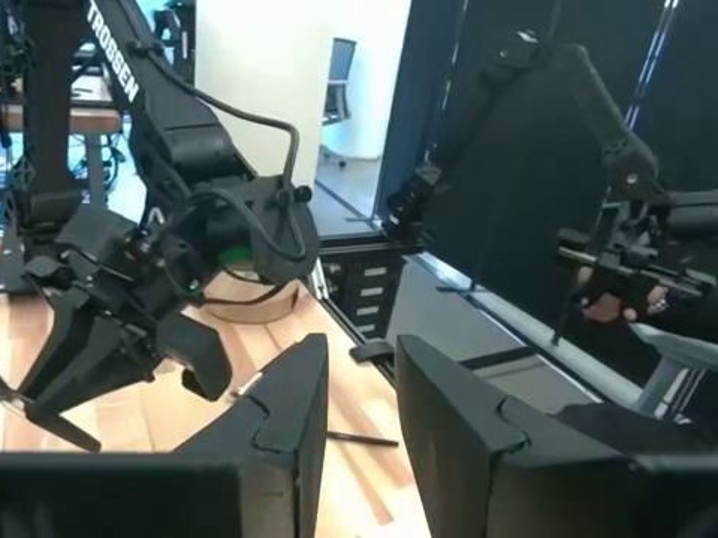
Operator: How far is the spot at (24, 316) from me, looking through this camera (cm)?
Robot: Maybe 59.4 centimetres.
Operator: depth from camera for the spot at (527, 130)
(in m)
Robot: Estimated at 2.366 metres.
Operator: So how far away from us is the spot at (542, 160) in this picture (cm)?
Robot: Estimated at 232.7 centimetres.
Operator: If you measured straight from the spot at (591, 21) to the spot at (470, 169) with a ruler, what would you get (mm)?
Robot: Approximately 862 millimetres.
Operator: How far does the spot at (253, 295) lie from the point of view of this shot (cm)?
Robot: Around 67.1 centimetres.
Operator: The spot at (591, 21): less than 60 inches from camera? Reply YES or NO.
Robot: NO
